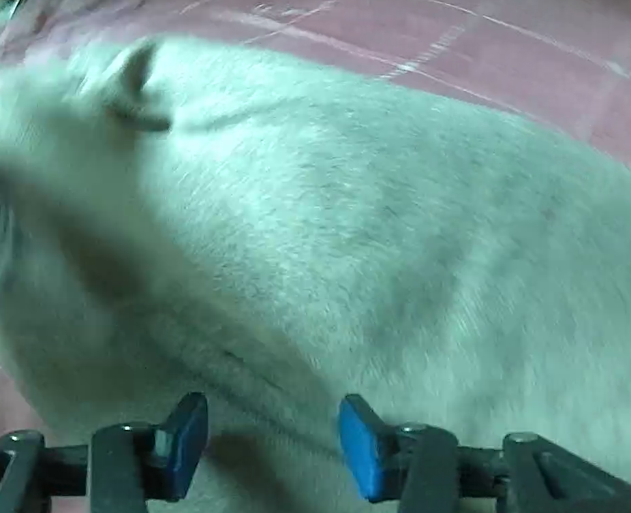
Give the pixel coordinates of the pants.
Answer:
[321,246]

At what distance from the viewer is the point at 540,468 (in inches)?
3.16

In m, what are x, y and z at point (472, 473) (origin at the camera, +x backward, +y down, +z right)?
(-0.085, 0.040, 0.030)

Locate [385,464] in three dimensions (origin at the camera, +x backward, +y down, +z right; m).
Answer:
(-0.093, 0.041, 0.014)

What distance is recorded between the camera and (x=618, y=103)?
0.385 meters

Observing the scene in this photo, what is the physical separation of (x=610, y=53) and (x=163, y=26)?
0.508m

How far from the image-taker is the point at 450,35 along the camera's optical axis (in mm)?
459

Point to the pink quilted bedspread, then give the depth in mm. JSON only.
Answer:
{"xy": [628, 83], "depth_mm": 416}

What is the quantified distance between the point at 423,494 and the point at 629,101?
462mm

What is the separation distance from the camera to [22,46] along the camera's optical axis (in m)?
0.493

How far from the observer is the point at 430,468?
0.078m

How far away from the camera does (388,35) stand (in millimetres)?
456

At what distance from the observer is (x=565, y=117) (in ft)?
1.181

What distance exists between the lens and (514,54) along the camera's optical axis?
435mm

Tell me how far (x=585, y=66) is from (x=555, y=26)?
0.115 m
